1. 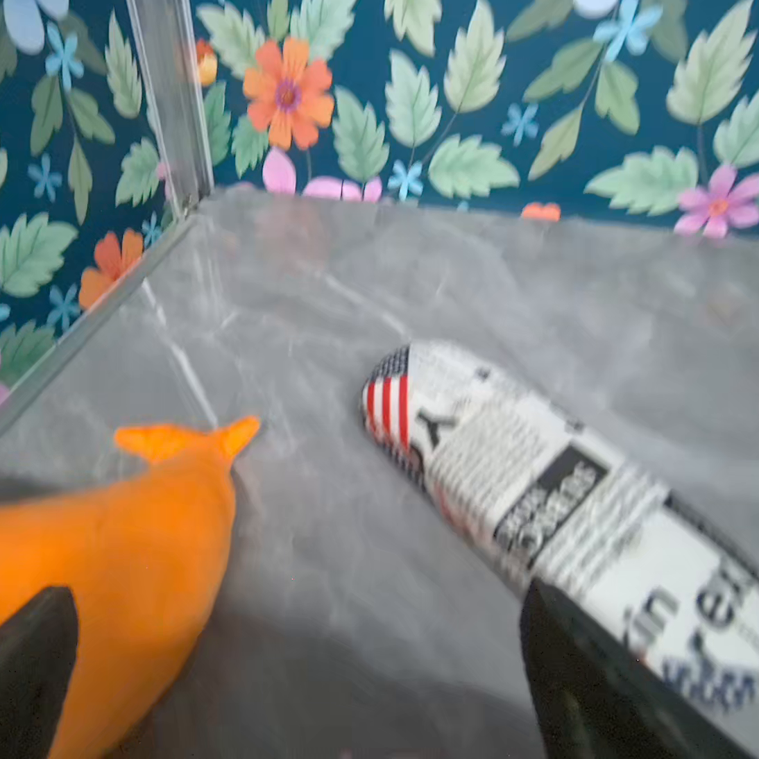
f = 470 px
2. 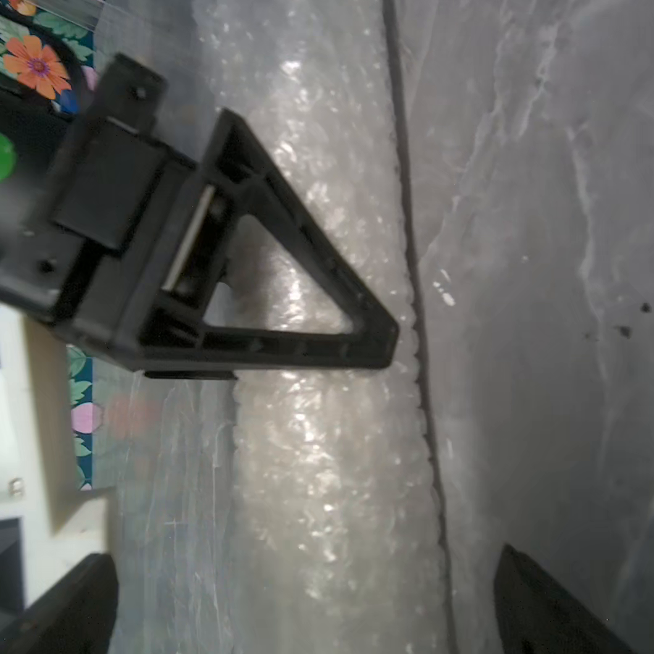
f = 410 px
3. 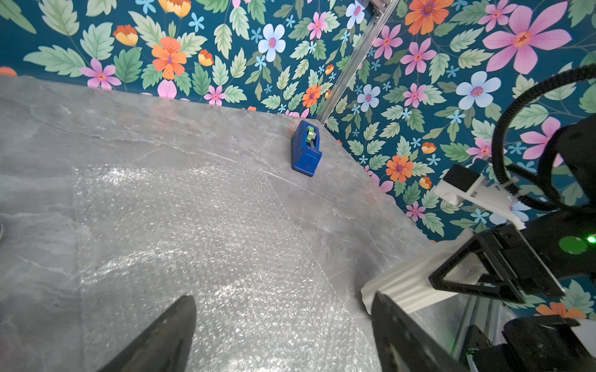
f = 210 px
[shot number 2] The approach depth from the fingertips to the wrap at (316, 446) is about five centimetres.
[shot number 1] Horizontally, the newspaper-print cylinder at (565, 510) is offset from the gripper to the right.
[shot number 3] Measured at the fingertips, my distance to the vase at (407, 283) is twenty-five centimetres.
